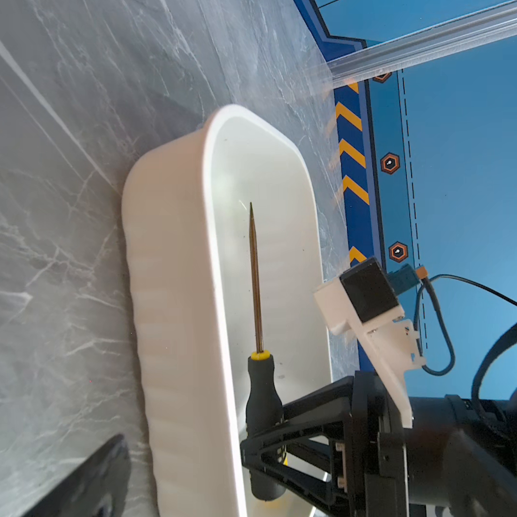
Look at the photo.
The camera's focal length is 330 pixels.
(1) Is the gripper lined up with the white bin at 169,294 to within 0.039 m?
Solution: No
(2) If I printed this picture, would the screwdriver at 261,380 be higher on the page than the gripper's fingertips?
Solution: Yes
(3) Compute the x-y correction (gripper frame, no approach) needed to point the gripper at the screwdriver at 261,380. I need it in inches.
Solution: Left 0.7 in, down 3.0 in
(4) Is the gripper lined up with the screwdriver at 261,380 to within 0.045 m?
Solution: No
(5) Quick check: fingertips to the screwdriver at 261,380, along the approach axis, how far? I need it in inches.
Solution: 4.2 in
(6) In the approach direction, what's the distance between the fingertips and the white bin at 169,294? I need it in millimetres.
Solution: 72 mm
